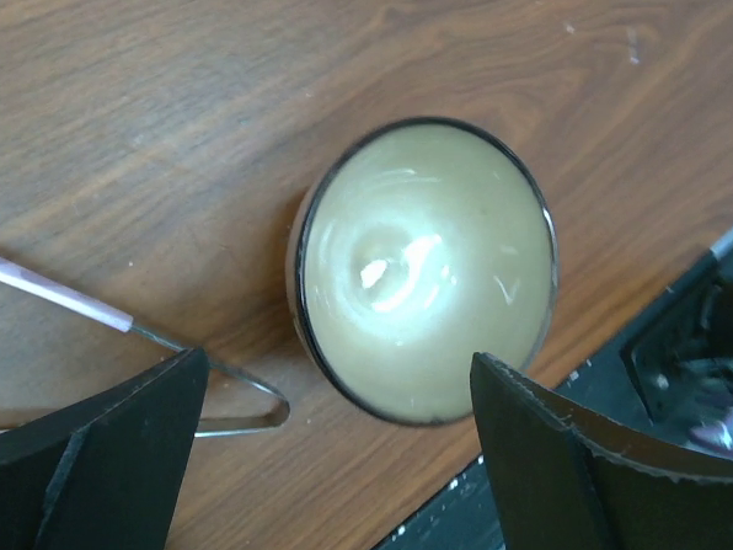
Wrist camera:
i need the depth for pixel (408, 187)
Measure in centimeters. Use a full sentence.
In this image, the depth of pixel (408, 187) is roughly 23.7 centimeters.

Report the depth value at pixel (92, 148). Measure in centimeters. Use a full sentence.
In camera coordinates, pixel (92, 148) has a depth of 20.1 centimeters.

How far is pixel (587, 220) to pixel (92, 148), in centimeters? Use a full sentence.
The direct distance between pixel (587, 220) and pixel (92, 148) works out to 29.7 centimeters.

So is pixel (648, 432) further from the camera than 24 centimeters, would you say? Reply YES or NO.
YES

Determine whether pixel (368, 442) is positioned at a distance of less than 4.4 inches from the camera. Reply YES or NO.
NO

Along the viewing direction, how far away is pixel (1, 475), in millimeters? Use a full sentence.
Pixel (1, 475) lies at roughly 62 millimeters from the camera.

